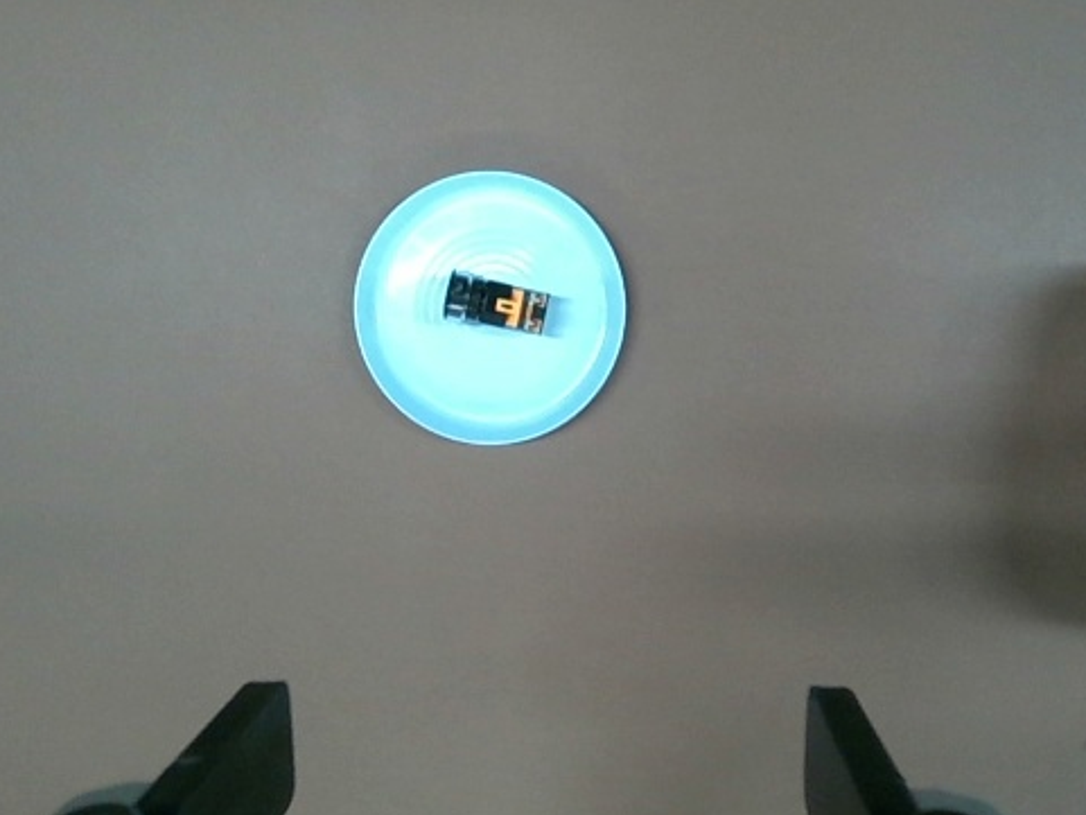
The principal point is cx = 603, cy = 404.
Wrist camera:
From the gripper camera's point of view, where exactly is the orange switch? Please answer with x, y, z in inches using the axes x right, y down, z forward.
[-2.5, -2.6, 22.6]

